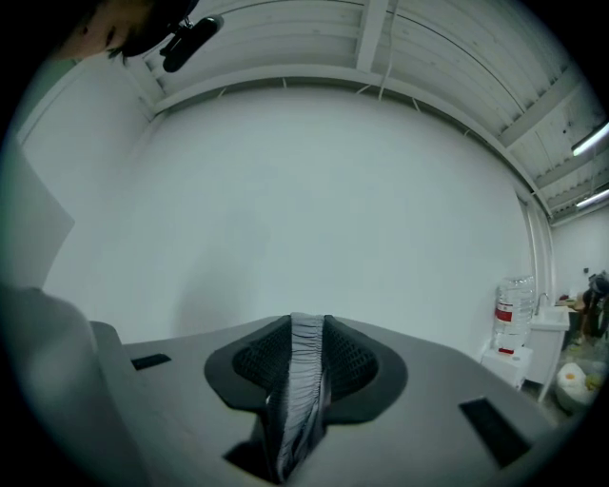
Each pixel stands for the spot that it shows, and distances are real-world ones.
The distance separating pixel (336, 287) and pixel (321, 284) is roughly 25 mm.
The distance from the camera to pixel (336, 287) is 222 mm.
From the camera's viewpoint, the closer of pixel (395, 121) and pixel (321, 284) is pixel (321, 284).
